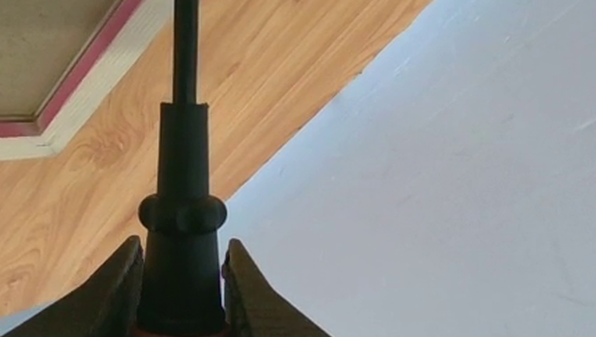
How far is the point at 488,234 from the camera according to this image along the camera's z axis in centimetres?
33.9

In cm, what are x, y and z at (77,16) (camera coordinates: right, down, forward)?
(-5.9, -4.1, 15.4)

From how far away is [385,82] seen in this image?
365 mm

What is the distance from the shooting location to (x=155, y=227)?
4.27 inches

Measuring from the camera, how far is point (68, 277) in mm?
419

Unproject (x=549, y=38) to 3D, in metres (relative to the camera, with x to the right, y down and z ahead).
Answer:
(0.116, -0.061, 0.301)

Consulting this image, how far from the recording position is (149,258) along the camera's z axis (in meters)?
0.110

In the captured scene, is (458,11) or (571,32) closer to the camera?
(571,32)

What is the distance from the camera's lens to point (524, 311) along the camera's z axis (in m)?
0.332

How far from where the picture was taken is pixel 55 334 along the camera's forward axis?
7.8 cm

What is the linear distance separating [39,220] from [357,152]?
19.6 cm

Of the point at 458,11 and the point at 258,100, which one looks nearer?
the point at 258,100

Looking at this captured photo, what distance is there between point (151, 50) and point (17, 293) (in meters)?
0.261

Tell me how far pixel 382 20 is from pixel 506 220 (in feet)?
0.413

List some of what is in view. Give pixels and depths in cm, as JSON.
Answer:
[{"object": "screwdriver", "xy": [181, 194], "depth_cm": 11.0}]

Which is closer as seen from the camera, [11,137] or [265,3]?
[11,137]

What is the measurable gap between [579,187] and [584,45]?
6.6cm

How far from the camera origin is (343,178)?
15.61 inches
